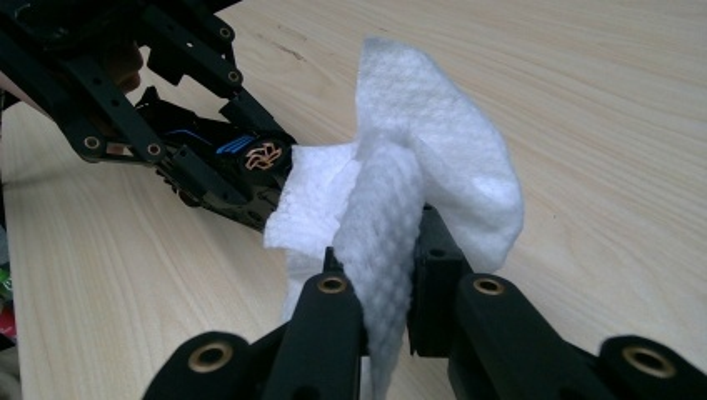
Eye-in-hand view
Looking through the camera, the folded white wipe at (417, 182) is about 8.8 centimetres away.
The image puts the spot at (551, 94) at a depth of 24.7 centimetres.
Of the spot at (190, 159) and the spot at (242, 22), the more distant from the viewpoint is the spot at (242, 22).
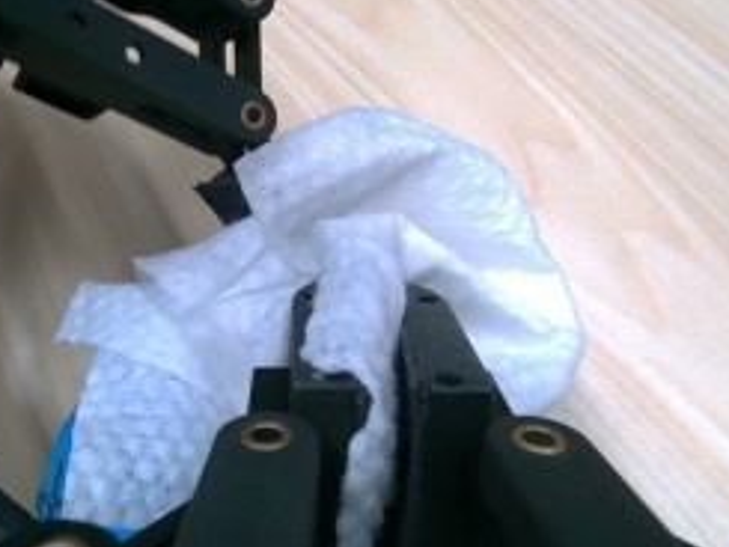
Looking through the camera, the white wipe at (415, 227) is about 8.9 centimetres away.
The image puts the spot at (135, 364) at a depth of 8.7 centimetres.
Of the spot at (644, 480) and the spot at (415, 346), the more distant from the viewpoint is the spot at (644, 480).
